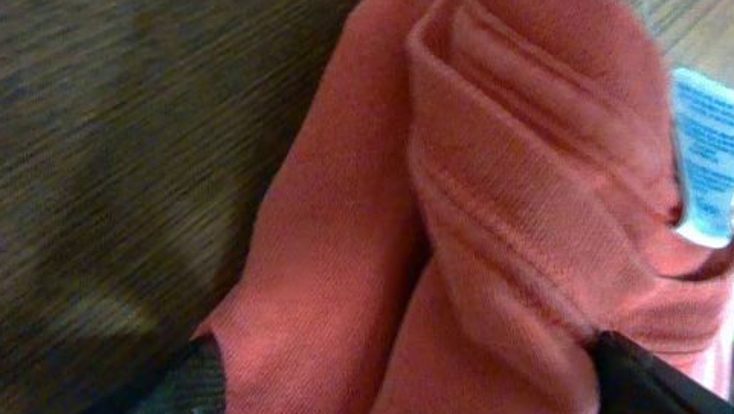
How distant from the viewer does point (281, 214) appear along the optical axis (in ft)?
0.326

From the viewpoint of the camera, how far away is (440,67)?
8.7cm

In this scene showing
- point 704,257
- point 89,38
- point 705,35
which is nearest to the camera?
point 89,38

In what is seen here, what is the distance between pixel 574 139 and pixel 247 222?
65 mm

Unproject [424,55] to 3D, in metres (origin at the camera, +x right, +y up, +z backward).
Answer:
(0.011, 0.028, -0.089)

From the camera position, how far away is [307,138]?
3.88 inches

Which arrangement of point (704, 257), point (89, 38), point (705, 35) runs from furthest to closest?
point (705, 35) > point (704, 257) > point (89, 38)

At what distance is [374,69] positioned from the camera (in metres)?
0.097

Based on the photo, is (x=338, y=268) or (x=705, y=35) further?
(x=705, y=35)

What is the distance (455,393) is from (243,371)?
0.133 ft

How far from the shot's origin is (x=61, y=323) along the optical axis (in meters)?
0.087

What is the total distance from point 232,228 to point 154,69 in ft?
0.107

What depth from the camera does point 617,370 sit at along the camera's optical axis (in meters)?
0.082

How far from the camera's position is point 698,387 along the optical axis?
0.068 m

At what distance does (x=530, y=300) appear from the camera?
8.5 cm

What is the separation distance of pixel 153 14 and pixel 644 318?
114 mm

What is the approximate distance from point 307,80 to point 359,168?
0.076ft

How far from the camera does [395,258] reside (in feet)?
0.328

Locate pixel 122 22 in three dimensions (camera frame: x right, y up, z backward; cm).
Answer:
(-4.0, 3.1, -8.4)

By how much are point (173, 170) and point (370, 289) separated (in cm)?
4.3

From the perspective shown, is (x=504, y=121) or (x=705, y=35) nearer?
(x=504, y=121)

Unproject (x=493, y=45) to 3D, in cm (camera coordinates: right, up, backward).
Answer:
(2.3, 2.9, -8.7)
